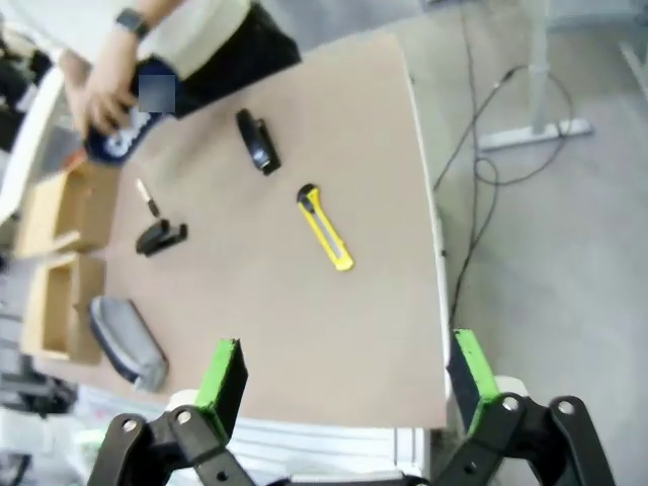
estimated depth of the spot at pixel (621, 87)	1013 millimeters
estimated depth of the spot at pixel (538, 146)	1135 millimeters
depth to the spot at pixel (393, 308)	444 millimeters
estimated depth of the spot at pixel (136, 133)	499 millimeters
